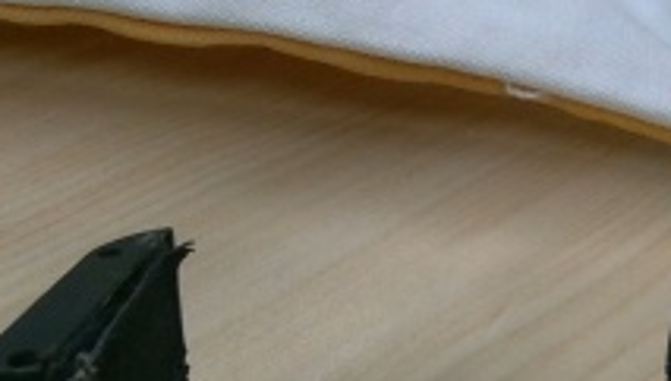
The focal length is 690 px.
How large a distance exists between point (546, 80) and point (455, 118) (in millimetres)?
29

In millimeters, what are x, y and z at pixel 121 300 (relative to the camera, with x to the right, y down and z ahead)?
(-24, 12, 78)

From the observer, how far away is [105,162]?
0.525 ft

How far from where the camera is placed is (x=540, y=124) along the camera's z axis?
0.181m

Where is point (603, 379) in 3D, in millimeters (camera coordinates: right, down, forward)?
(56, 39, 137)

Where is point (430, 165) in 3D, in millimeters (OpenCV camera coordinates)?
(24, -6, 168)

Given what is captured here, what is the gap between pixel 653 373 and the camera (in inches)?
5.51

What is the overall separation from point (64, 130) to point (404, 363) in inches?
3.75

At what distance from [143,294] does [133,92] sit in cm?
10.2

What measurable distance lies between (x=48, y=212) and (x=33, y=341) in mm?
89

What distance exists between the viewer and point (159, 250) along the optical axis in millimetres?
88

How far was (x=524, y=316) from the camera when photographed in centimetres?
14.5

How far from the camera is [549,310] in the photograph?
5.76 inches

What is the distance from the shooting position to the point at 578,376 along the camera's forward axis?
137 millimetres

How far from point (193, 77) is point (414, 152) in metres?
0.059

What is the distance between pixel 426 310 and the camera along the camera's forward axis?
14.4cm

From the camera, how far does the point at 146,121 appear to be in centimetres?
16.8
